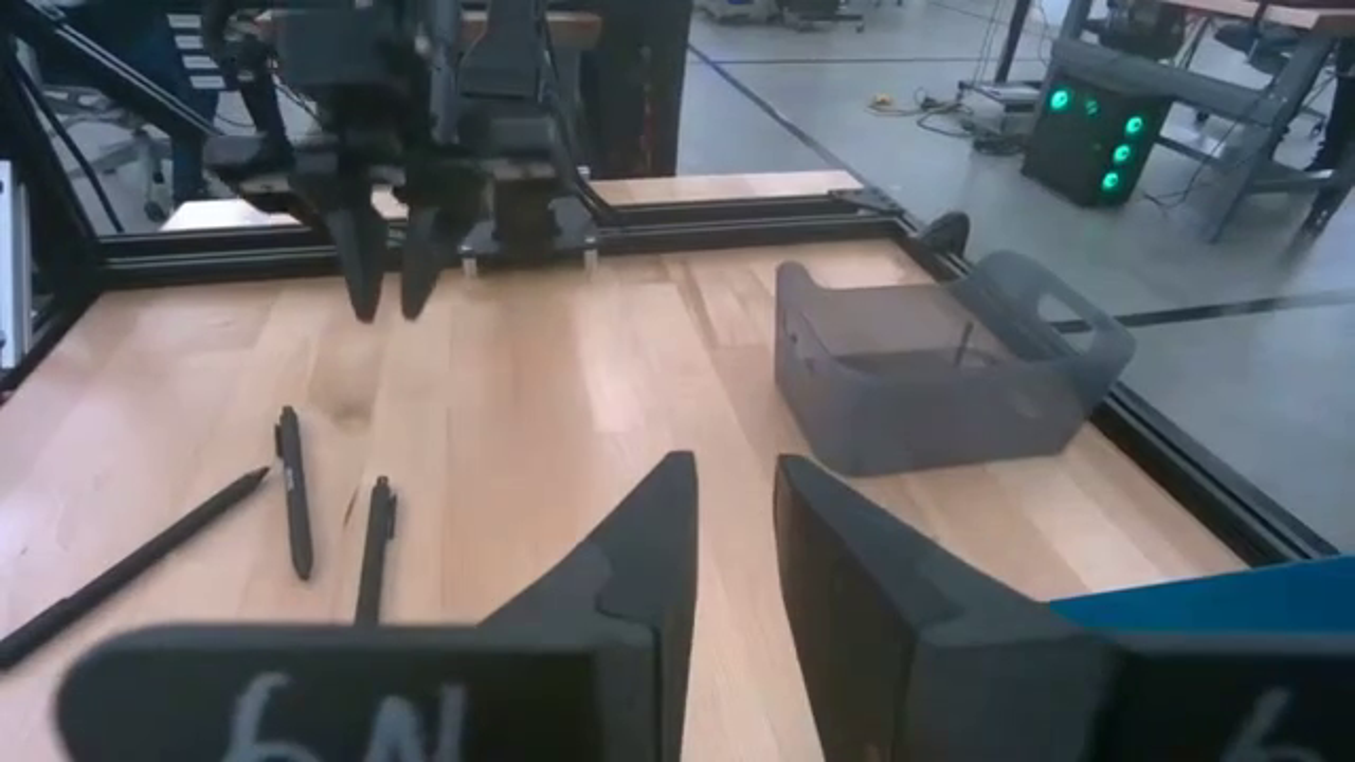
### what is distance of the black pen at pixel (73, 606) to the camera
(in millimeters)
321

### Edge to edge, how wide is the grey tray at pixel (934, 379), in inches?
8.3

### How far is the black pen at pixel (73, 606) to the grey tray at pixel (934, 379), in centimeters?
44.8

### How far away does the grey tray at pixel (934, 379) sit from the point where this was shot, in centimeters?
38.7

